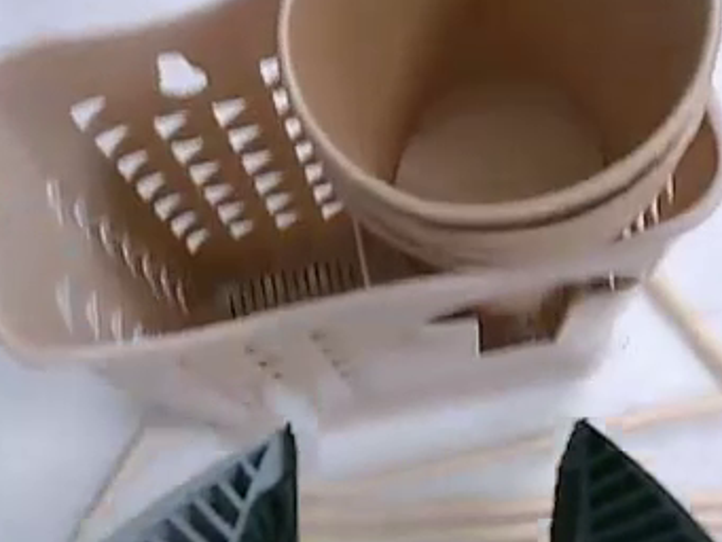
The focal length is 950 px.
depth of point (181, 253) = 31.2 cm
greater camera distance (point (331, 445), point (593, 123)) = Point (331, 445)
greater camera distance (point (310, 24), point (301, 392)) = Point (301, 392)
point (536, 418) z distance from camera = 32.4 cm
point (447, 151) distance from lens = 23.5 cm
